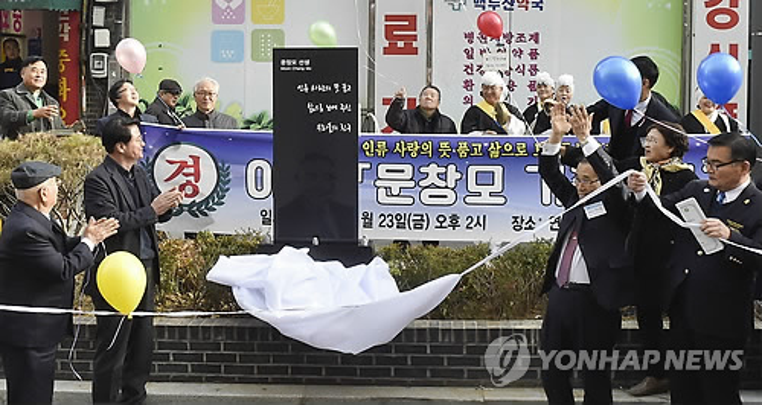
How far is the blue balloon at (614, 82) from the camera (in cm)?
613.3
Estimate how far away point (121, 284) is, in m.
5.402
